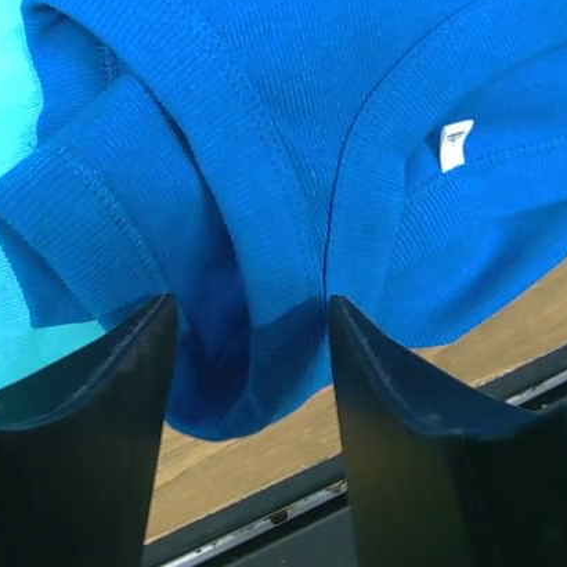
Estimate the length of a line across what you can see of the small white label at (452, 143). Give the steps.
Physical size: about 1.6 cm
Opposite edges: (446, 172), (458, 122)
Size in pixels = sqrt((458 - 446)^2 + (172 - 122)^2) = 51 px
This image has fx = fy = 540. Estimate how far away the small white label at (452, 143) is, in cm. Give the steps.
Distance = focal length * physical size / size in pixels = 540 * 1.6 / 51 = 16.9 cm
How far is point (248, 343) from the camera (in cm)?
16.4
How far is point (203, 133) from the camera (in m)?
0.140
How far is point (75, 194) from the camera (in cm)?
13.0
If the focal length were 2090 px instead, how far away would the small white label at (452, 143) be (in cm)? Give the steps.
Distance = focal length * physical size / size in pixels = 2090 * 1.6 / 51 = 65.6 cm
